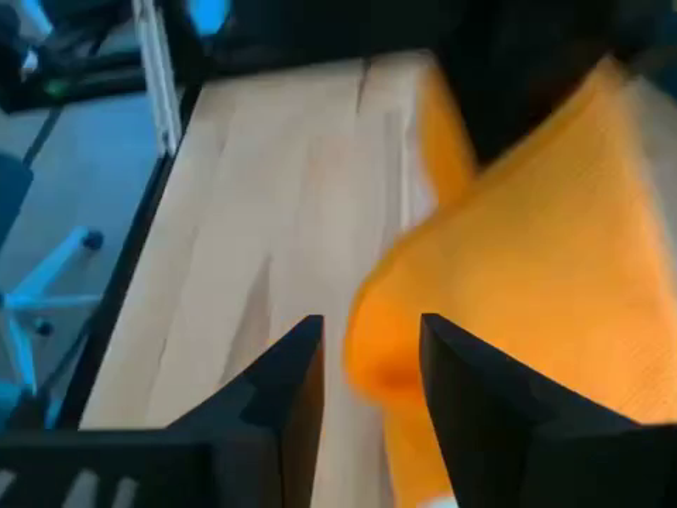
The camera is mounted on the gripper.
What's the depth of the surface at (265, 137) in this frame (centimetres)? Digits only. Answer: 47
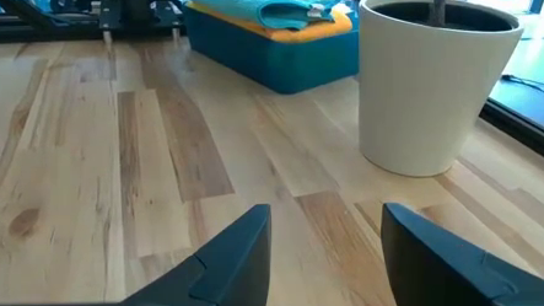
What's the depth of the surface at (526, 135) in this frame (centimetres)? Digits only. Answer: 42
